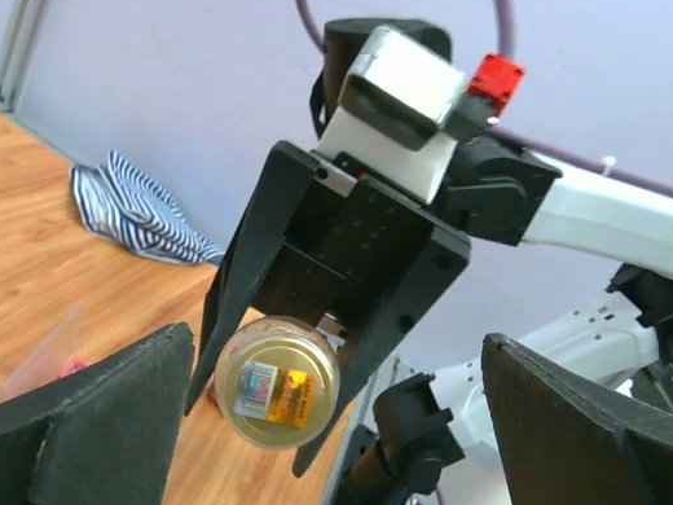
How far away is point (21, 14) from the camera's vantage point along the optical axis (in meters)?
0.766

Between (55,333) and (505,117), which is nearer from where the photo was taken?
(55,333)

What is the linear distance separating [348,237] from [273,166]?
1.95 inches

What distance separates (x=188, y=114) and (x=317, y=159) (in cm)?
61.8

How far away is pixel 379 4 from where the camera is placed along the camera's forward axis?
677mm

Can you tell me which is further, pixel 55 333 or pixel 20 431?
pixel 55 333

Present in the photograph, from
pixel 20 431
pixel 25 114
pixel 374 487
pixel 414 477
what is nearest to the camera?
pixel 20 431

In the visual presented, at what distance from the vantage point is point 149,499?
0.379 feet

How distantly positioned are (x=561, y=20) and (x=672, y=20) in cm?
12.4

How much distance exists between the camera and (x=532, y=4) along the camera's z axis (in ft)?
2.075

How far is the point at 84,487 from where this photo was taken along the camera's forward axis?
0.283 ft

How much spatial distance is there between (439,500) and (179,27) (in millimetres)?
724

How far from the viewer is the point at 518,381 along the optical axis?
0.382ft

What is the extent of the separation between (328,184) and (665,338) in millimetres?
346

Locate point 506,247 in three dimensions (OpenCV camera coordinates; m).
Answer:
(0.248, -0.006, 0.736)

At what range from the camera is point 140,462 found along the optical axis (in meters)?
0.110

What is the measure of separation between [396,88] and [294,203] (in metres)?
0.063

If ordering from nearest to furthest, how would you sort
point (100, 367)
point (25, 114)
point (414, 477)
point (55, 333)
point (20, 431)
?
point (20, 431) < point (100, 367) < point (55, 333) < point (414, 477) < point (25, 114)

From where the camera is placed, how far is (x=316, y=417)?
6.61 inches

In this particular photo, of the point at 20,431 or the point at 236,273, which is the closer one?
the point at 20,431

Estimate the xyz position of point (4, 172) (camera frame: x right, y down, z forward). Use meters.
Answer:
(-0.418, -0.100, 0.635)

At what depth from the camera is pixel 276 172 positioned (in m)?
0.216

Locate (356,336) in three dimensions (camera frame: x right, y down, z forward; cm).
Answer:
(1.0, 4.0, 24.2)
